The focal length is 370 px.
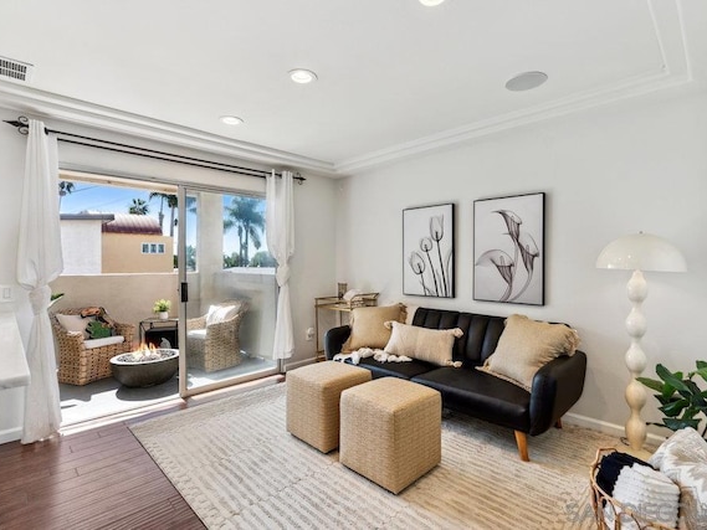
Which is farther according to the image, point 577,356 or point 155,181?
point 155,181

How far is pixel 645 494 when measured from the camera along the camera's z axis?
4.06 ft

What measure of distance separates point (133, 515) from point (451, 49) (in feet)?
10.1

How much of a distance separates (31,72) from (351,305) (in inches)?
129

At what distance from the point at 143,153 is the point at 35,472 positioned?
8.36 ft

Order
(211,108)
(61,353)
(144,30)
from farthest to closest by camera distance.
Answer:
1. (61,353)
2. (211,108)
3. (144,30)

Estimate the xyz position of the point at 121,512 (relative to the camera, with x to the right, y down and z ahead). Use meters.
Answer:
(-1.25, 1.33, 1.99)

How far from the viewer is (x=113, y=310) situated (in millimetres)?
5268

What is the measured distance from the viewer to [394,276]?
4.28 metres

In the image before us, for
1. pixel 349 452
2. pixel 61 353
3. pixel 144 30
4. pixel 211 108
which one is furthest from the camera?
pixel 61 353

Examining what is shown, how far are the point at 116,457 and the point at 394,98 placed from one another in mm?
3244

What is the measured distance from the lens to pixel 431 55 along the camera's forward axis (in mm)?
2136

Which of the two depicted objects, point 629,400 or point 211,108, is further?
point 211,108

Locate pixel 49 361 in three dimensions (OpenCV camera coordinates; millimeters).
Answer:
(-2315, 739, 2822)

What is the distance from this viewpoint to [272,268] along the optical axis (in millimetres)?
4431

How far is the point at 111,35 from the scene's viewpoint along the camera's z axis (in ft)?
6.43

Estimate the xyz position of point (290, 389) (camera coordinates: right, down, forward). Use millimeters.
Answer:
(-472, 933, 2750)

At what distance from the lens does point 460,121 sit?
10.5 feet

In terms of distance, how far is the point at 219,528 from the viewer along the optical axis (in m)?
1.84

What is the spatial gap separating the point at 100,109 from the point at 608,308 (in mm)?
4196

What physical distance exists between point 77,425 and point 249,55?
318 cm

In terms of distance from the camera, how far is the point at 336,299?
16.1ft

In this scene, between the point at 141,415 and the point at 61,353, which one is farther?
the point at 61,353
